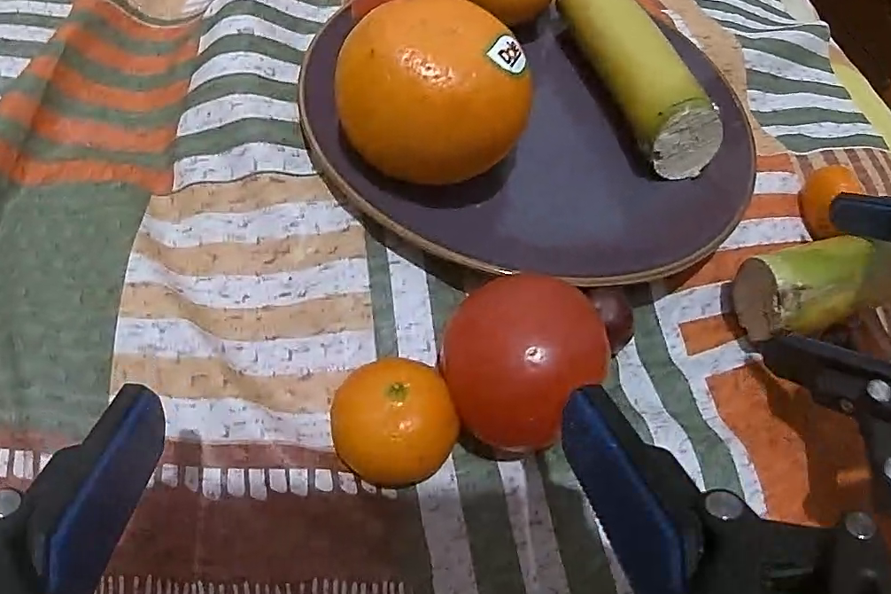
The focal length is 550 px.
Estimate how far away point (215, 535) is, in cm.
12.6
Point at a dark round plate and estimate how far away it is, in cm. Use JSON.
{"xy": [572, 204], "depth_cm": 18.9}
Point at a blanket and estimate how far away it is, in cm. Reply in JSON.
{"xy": [45, 192], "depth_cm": 18.7}
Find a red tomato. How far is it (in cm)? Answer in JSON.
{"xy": [528, 340], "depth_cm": 12.4}
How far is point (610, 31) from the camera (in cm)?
20.3
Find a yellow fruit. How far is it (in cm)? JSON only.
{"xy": [430, 76], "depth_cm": 15.3}
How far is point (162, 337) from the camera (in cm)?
15.5
